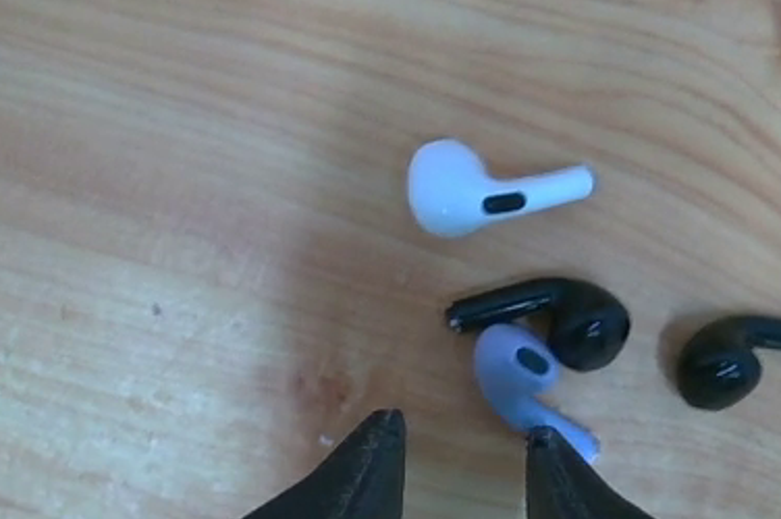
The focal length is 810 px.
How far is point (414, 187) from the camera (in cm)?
13.7
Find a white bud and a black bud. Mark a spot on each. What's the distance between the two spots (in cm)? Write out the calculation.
White bud: at (493, 187), depth ~ 13.4 cm
Black bud: at (559, 316), depth ~ 14.6 cm
Offset in the image plane ~ 2.4 cm
Depth offset = 14.6 - 13.4 = 1.2 cm
Distance = sqrt(offset in the image plane**2 + depth offset**2) = sqrt(2.4**2 + 1.2**2) = 2.7 cm
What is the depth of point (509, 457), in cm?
15.6
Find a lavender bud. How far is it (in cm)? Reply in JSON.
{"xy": [518, 378], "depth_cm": 14.7}
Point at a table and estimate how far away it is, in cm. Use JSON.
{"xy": [36, 146], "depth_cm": 13.7}
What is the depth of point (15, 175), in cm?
13.7
